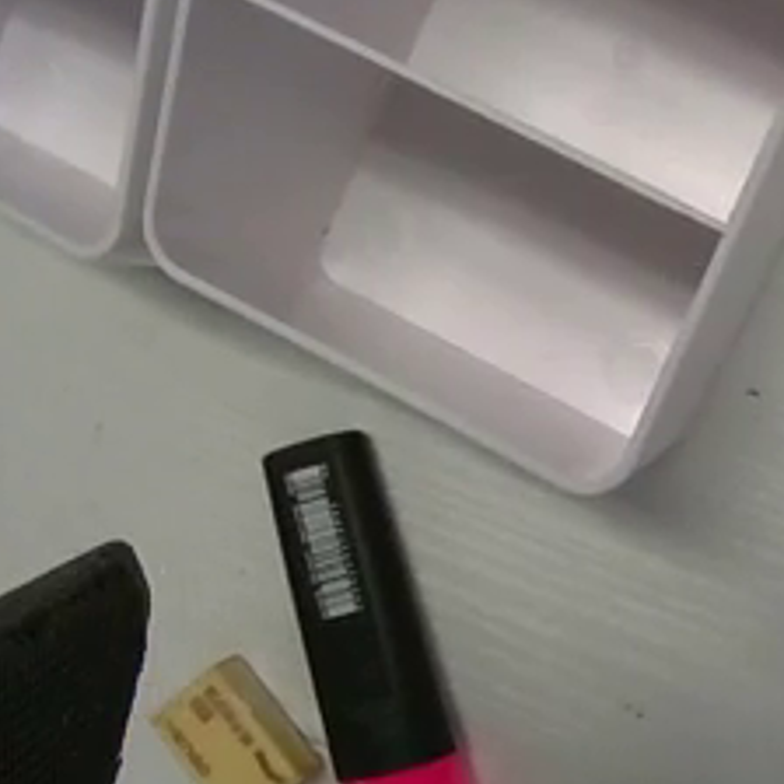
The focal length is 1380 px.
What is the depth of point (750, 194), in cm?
18.7
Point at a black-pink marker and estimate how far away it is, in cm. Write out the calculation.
Location: (376, 684)
Opposite edges: (315, 695), (437, 661)
Apparent size = sqrt((437 - 315)**2 + (695 - 661)**2) = 127 px
Actual size ~ 2.7 cm
Depth = focal length * actual size / apparent size = 1380 * 2.7 / 127 = 29.3 cm
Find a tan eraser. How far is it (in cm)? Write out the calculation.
Location: (232, 740)
Opposite edges: (193, 774), (282, 707)
Apparent size = sqrt((282 - 193)**2 + (774 - 707)**2) = 111 px
Actual size ~ 2.5 cm
Depth = focal length * actual size / apparent size = 1380 * 2.5 / 111 = 31.1 cm
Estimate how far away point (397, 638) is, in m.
0.29
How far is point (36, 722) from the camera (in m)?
0.12
